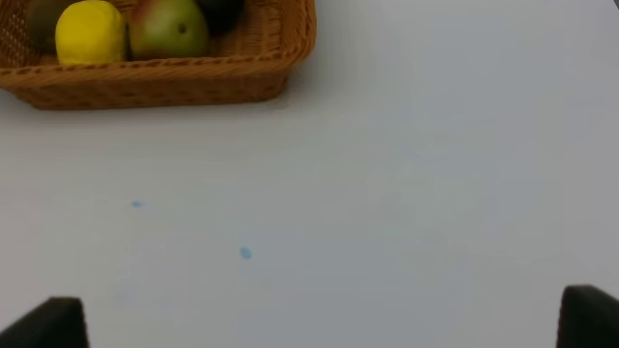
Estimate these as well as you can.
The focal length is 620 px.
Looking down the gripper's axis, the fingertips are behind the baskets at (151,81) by 40.6 centimetres.
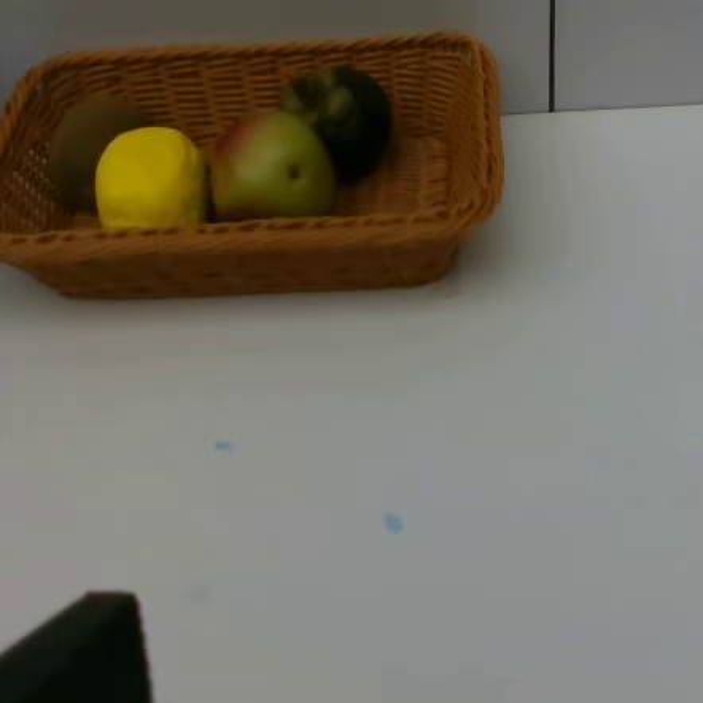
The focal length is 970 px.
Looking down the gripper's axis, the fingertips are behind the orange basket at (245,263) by 41.3 centimetres.
